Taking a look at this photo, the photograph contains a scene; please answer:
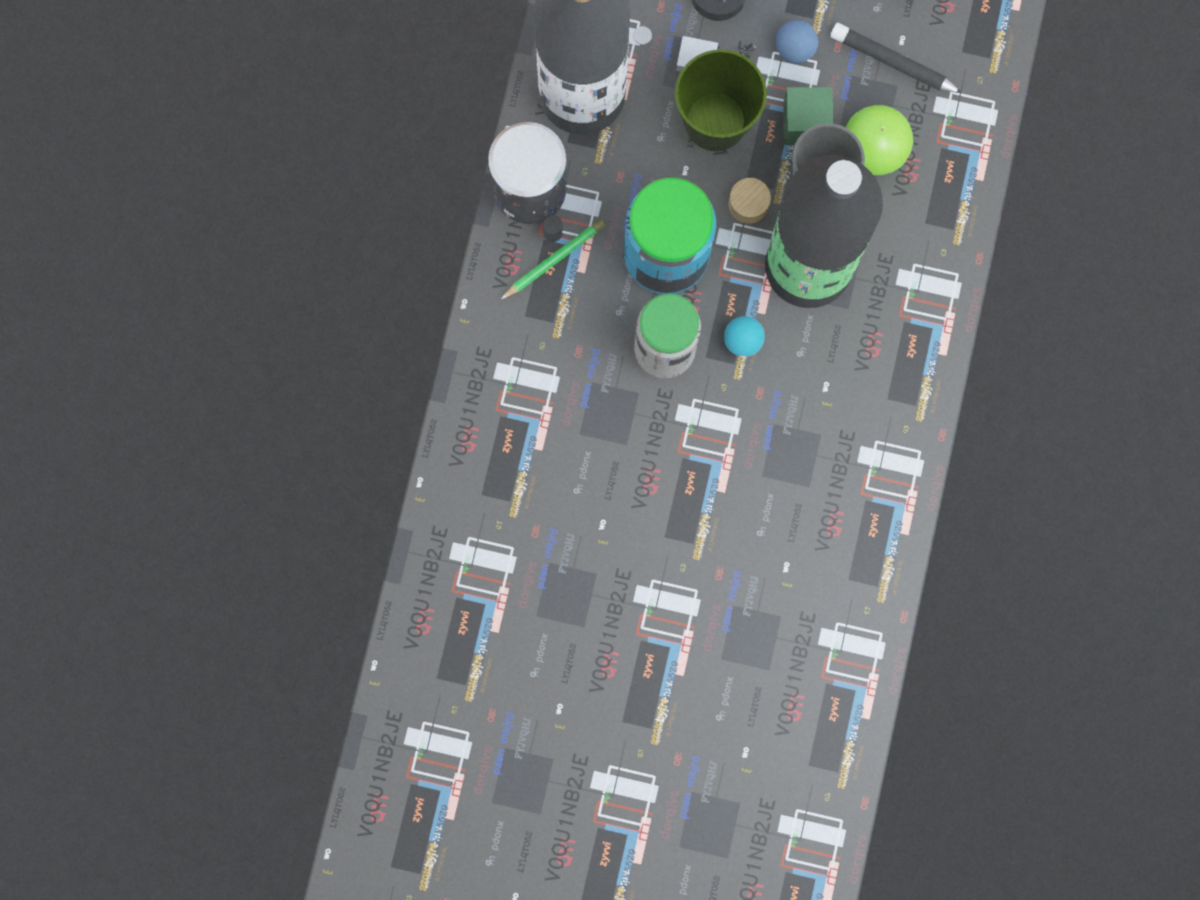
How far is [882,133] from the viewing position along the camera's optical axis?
7.304 ft

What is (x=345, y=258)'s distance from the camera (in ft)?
10.327

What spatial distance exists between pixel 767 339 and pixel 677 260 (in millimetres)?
166

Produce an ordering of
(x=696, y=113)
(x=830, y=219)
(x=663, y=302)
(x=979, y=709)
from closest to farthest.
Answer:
1. (x=830, y=219)
2. (x=663, y=302)
3. (x=696, y=113)
4. (x=979, y=709)

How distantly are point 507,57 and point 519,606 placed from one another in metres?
1.215

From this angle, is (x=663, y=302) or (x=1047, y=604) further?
(x=1047, y=604)

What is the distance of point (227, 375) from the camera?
10.233ft

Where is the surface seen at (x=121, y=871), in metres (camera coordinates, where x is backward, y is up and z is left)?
(-3.007, -0.559, 0.635)

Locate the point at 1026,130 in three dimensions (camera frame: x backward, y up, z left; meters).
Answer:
(-3.186, 0.449, -0.600)

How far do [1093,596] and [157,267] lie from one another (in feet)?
4.472

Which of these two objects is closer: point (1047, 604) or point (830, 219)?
point (830, 219)

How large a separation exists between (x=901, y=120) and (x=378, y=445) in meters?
1.102

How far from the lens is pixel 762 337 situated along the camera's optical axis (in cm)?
222.6

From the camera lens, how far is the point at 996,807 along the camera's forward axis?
303.0 cm

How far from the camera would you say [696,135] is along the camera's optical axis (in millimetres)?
2230

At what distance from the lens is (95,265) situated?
10.312ft

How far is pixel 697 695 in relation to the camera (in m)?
2.197
